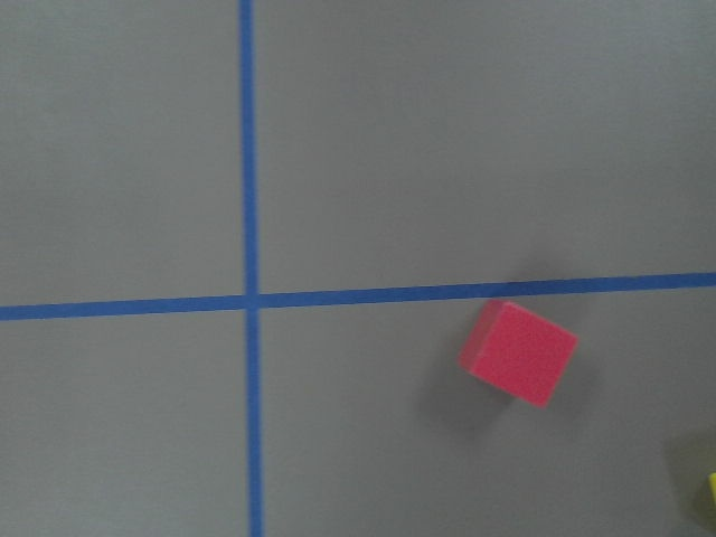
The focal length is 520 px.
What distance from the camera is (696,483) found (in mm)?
362

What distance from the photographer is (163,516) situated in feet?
1.20

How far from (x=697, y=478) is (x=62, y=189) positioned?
0.49 meters

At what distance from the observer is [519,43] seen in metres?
0.37

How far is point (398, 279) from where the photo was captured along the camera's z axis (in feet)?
1.21

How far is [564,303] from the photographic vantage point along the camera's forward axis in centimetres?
36.6

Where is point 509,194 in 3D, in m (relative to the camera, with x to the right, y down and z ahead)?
(0.107, -0.054, 0.368)

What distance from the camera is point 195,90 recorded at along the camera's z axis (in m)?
0.37

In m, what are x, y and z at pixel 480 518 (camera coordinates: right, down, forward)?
(0.086, 0.174, 0.364)

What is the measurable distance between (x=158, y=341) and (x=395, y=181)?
203mm

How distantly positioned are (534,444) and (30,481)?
1.176 ft

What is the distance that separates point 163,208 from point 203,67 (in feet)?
0.34

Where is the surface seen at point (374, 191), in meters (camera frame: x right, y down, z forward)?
(0.012, -0.056, 0.369)

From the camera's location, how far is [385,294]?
1.207 ft

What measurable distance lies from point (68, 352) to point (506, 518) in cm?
33.1

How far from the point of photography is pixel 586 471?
36.4 centimetres

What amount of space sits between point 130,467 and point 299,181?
0.24 metres

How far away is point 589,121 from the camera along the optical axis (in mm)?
368
